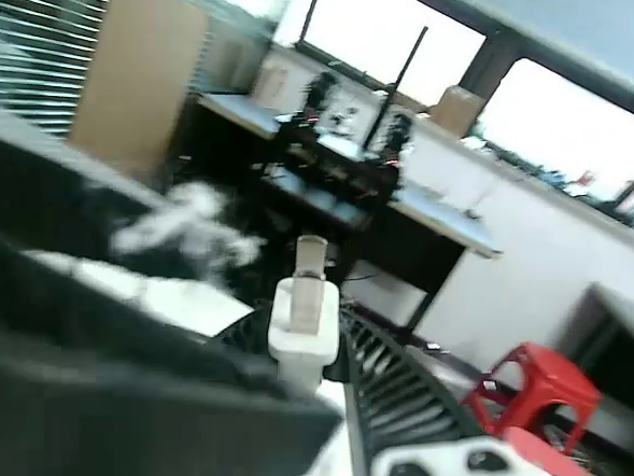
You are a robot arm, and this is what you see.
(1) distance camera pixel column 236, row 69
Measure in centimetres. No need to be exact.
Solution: 149 centimetres.
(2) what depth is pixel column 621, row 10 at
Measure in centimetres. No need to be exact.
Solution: 158 centimetres.
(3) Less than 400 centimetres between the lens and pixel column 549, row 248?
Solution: Yes.
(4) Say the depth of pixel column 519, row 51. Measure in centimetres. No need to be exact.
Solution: 170 centimetres.
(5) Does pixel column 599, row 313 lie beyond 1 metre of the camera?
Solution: Yes.
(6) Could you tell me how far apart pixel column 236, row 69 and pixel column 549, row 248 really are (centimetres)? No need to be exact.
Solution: 125 centimetres.
